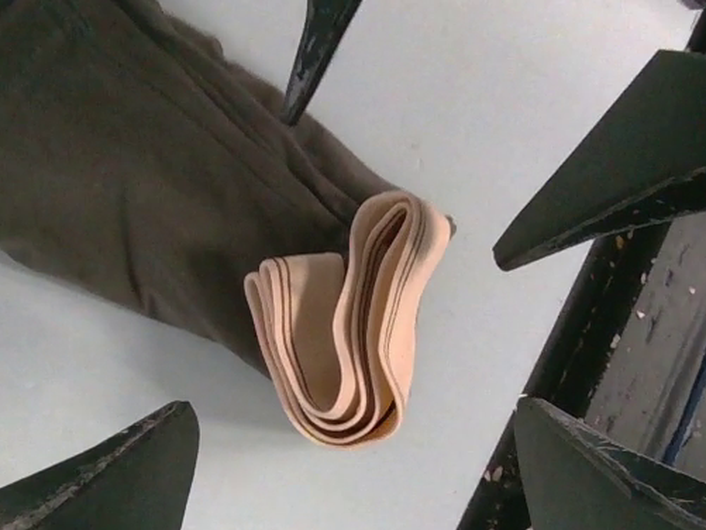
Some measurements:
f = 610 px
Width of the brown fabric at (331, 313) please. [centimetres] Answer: 6.0 centimeters
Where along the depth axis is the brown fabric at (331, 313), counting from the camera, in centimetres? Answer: 20.4 centimeters
